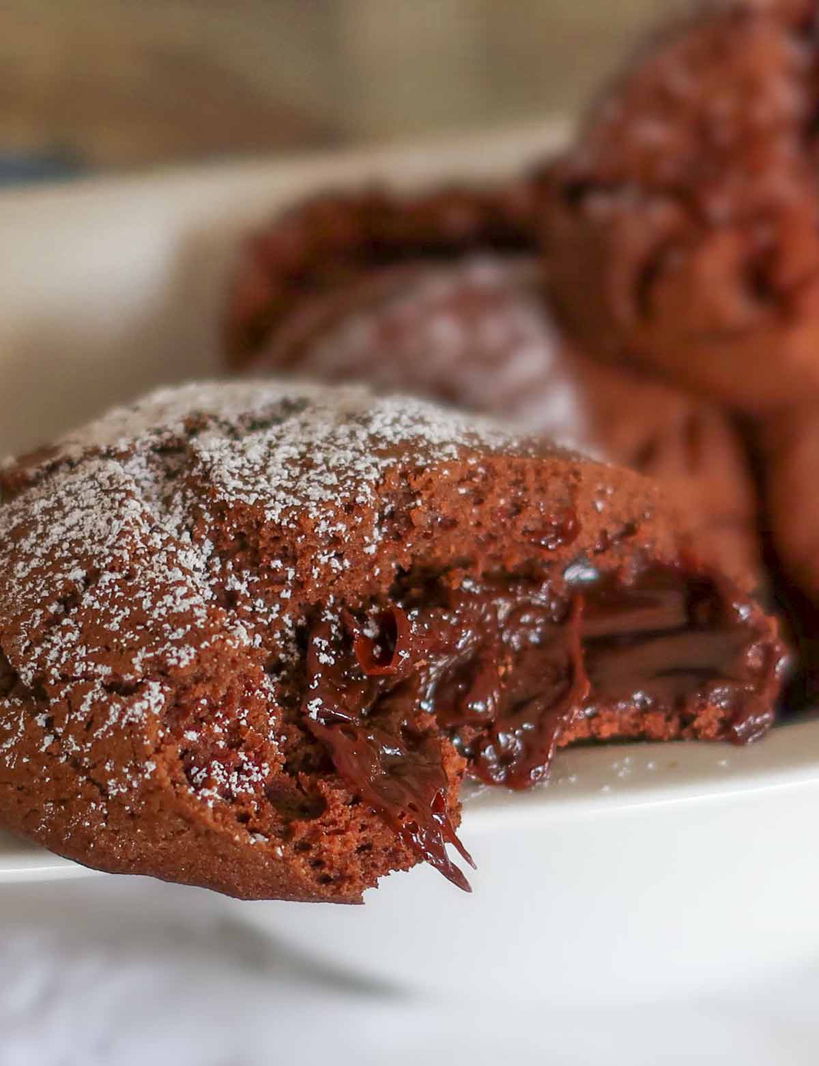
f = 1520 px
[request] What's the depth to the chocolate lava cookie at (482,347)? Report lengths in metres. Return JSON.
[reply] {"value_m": 0.172}
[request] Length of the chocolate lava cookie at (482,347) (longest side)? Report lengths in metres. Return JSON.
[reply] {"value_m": 0.063}
